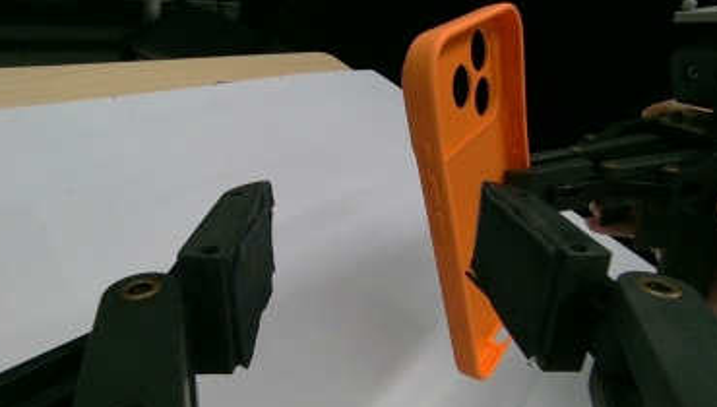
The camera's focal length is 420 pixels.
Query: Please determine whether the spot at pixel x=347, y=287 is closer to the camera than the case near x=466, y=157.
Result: Nope
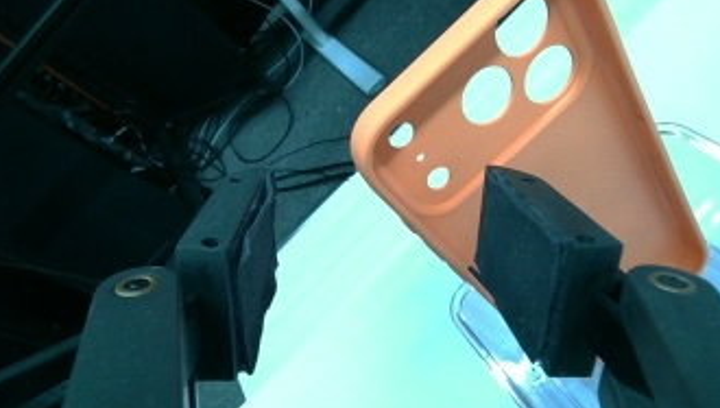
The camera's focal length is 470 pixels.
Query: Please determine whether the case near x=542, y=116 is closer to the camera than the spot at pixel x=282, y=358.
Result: Yep
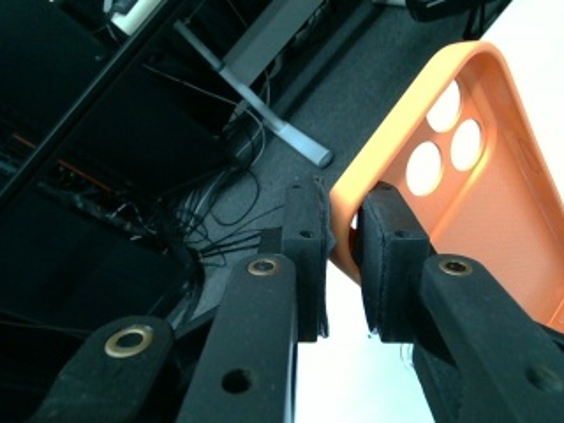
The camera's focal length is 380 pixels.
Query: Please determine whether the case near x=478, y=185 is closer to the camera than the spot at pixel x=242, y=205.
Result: Yep
